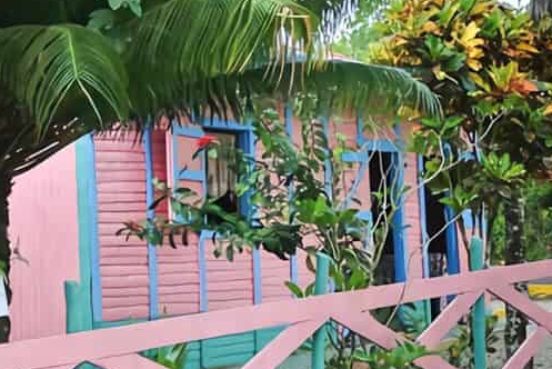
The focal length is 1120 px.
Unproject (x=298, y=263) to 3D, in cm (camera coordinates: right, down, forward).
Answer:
(22, 80, 1134)

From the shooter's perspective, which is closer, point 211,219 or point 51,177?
point 211,219

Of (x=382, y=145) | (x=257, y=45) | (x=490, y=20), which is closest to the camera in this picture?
(x=257, y=45)

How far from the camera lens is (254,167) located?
7007 millimetres

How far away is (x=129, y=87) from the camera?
5195 millimetres

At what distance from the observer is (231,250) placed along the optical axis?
6425 millimetres

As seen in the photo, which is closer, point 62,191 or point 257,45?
point 257,45

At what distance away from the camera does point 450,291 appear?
6.90 metres

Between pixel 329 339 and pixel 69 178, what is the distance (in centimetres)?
351

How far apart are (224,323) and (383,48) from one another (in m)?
3.33

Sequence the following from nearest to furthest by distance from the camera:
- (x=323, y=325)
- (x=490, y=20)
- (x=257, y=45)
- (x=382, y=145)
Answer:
(x=257, y=45)
(x=323, y=325)
(x=490, y=20)
(x=382, y=145)

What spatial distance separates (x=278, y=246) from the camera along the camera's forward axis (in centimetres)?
635

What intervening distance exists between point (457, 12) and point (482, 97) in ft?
2.02

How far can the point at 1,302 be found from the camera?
529 cm

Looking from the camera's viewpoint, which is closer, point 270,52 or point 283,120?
point 270,52

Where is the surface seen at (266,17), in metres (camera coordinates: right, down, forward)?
(-0.04, -0.65, 4.37)

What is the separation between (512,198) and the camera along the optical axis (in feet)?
27.7

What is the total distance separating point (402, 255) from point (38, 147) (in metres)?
6.88

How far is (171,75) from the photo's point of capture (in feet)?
16.6

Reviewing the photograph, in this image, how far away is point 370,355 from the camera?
603 cm

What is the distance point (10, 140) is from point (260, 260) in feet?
18.0

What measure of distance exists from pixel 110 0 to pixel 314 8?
6.26 feet

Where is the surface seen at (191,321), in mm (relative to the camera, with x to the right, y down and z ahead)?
(-380, 616, 5033)
